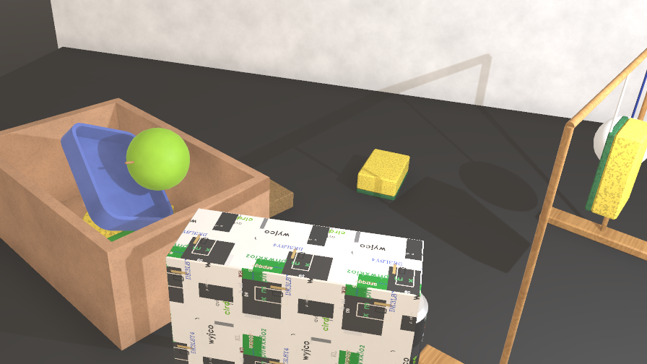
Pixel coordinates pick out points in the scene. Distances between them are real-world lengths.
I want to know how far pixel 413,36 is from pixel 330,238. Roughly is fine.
33 inches
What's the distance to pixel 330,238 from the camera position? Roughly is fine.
17 inches
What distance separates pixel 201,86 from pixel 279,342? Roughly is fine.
35 inches
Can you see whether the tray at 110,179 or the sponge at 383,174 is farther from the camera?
The sponge
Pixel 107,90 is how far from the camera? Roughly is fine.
46 inches
